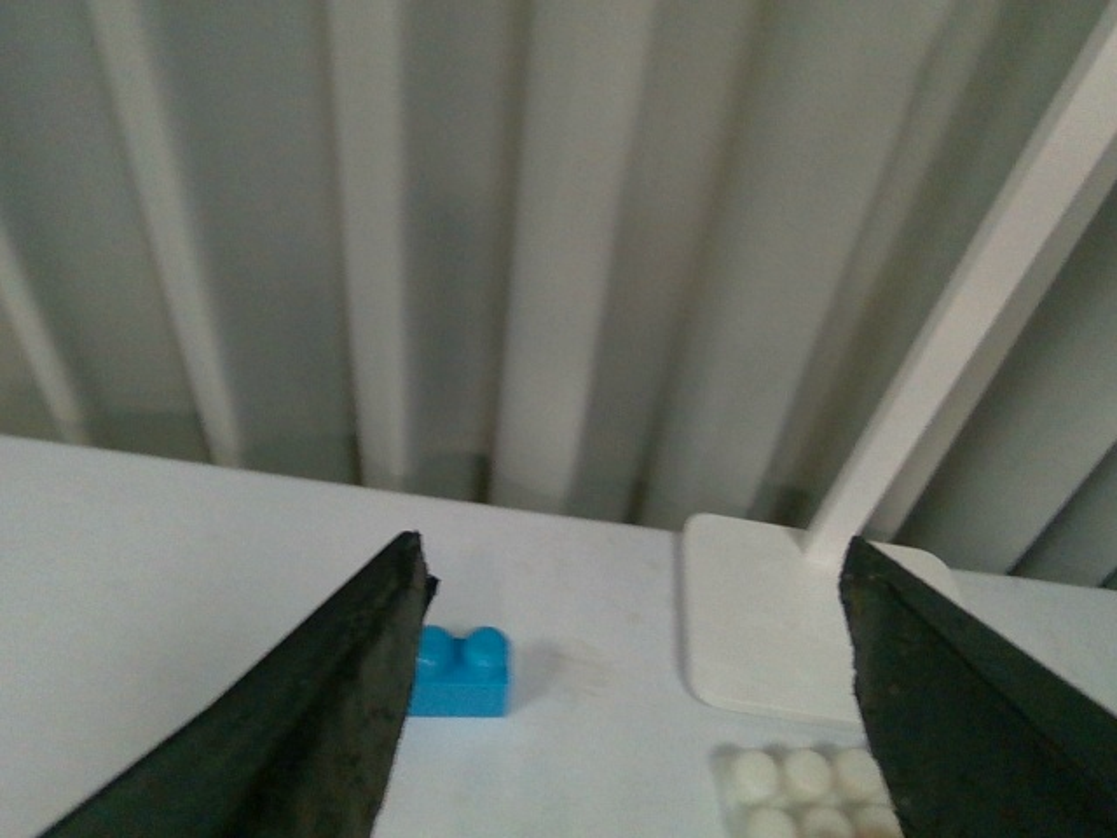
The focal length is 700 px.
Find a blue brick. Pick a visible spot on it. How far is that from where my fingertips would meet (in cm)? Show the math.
Where the fingertips would meet: at (628, 555), depth ≈ 10.2 cm
Blue brick: at (463, 673), depth ≈ 40.7 cm
Forward = object depth − fingertip depth = 40.7 − 10.2 = 30.5 cm
Right of the fingertips ≈ -6.6 cm
Down from the fingertips ≈ 12.4 cm
Straight-line distance = √(forward² + right² + down²) = √(30.5² + (-6.6)² + 12.4²) = 33.6 cm
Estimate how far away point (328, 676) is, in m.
0.070
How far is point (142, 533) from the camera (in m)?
0.521
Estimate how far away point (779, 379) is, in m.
0.544
